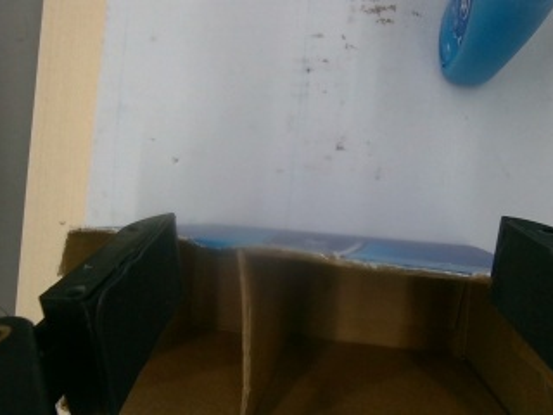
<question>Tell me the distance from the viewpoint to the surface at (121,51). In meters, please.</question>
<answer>0.375 meters, roughly.</answer>
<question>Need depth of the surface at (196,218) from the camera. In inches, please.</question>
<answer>Approximately 14.2 inches.</answer>
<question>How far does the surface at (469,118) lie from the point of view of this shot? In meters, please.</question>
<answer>That's 0.308 meters.</answer>
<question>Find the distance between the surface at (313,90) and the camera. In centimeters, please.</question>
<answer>Roughly 33.5 centimeters from the viewpoint.</answer>
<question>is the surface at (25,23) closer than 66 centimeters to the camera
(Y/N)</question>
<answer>N</answer>
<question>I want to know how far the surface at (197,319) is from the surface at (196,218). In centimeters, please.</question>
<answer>That's roughly 9.4 centimeters.</answer>
